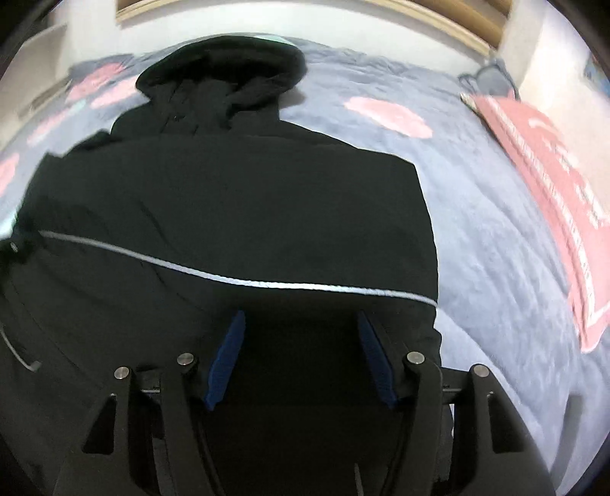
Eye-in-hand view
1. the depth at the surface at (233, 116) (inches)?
The depth is 9 in.
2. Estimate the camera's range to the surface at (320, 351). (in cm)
Roughly 11 cm from the viewpoint.
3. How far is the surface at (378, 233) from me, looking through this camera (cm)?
That's 14 cm.
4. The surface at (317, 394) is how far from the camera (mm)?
The surface at (317, 394) sits about 103 mm away.
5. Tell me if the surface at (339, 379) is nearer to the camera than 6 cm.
no
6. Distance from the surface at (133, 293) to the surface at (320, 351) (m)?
approx 0.11 m
